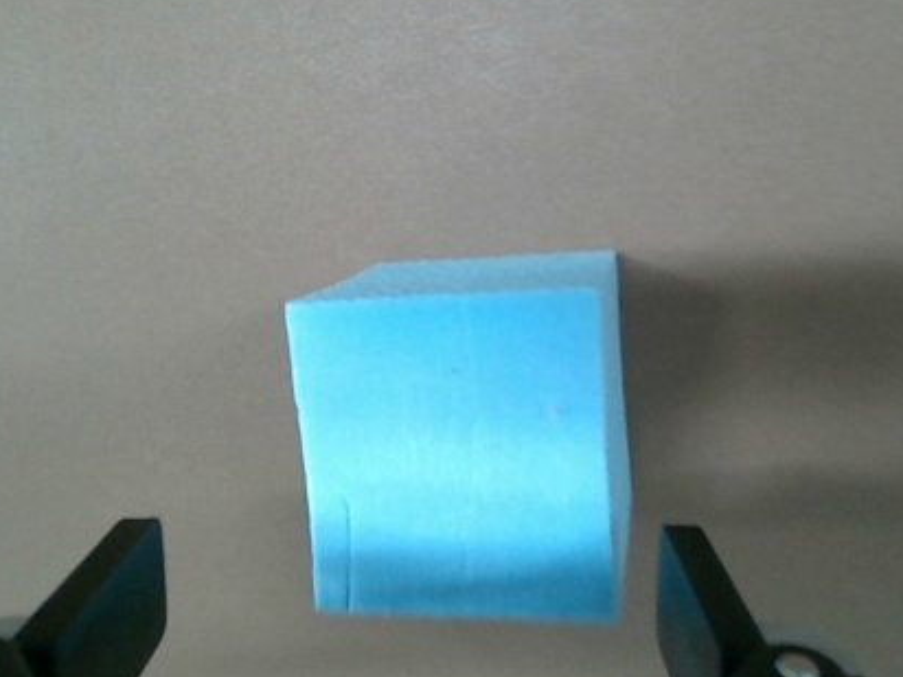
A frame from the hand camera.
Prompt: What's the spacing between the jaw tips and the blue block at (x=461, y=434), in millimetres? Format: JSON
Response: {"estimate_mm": 31}

